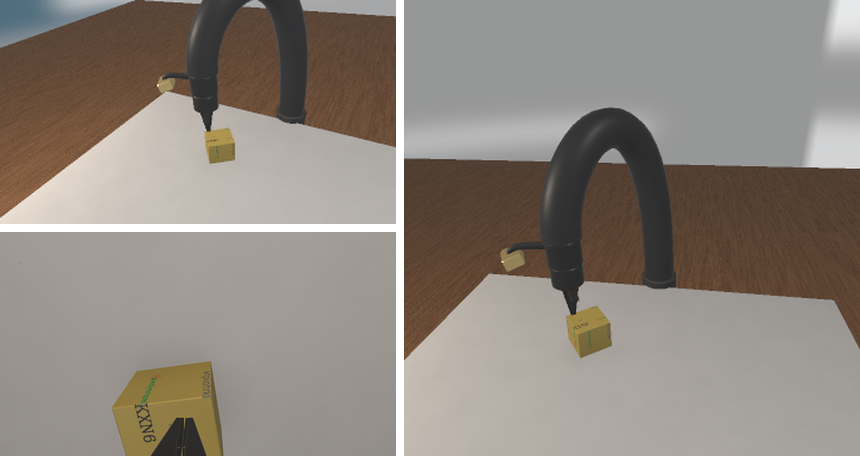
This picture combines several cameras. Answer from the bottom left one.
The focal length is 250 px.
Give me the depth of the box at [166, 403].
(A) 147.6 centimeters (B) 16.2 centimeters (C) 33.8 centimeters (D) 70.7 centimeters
(B)
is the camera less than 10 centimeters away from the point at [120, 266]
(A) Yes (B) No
(B)
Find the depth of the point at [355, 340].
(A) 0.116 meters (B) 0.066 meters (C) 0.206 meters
(C)
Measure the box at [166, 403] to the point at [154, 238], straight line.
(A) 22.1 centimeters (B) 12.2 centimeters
(B)
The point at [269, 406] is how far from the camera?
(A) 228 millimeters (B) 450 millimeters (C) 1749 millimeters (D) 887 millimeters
(A)
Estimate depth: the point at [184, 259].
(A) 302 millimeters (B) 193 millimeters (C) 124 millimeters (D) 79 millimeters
(B)
